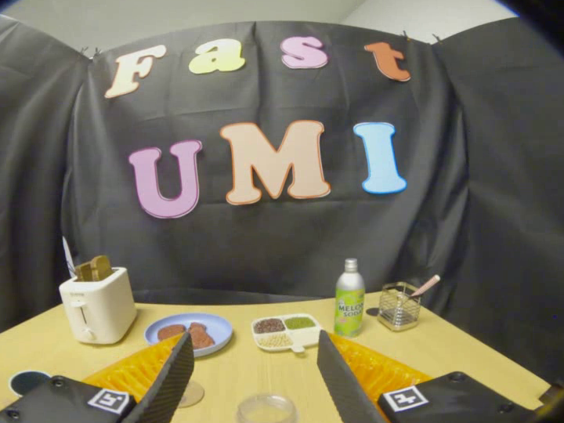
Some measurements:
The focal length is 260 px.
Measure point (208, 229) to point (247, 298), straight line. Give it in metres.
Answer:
0.315 meters
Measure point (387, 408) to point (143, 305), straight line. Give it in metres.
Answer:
0.793 meters
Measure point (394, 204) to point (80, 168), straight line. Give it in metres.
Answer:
1.243 meters
